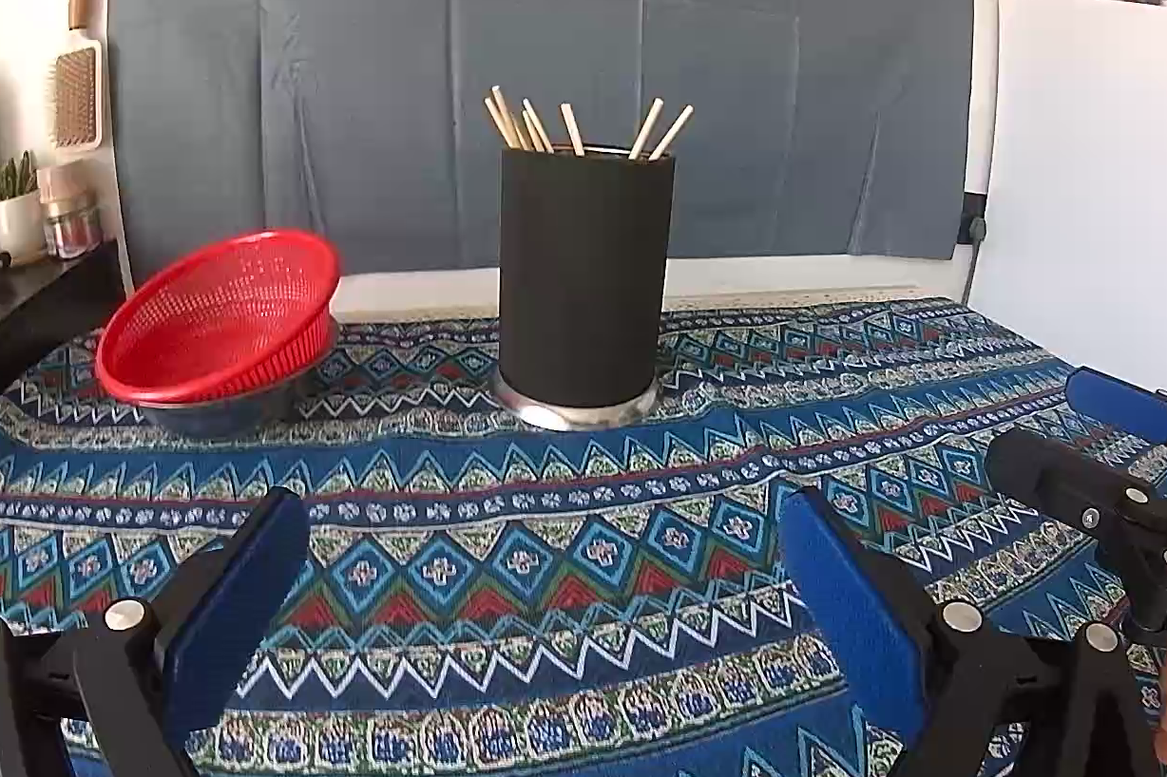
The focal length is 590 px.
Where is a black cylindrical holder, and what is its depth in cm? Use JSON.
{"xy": [582, 225], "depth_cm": 32.1}
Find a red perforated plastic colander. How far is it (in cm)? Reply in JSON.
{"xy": [239, 315], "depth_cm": 41.0}
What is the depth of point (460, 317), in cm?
51.7
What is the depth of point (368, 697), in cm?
17.6
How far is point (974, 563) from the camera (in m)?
0.225
